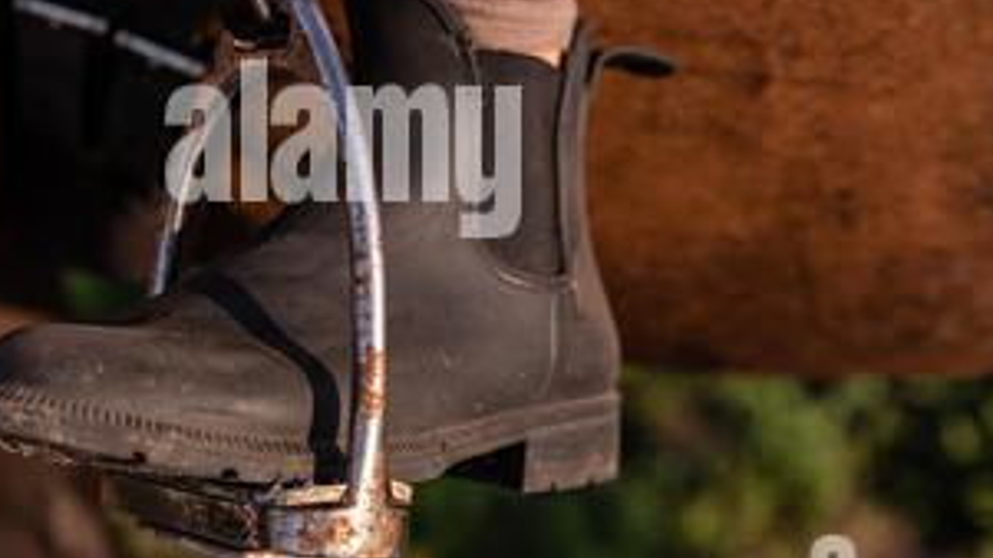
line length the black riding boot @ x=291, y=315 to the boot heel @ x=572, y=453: 0.147 meters
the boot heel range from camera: 1.010 meters
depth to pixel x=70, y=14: 1.171 meters
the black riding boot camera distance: 0.946 meters
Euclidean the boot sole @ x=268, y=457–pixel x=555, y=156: 0.191 meters
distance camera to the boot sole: 0.912 meters
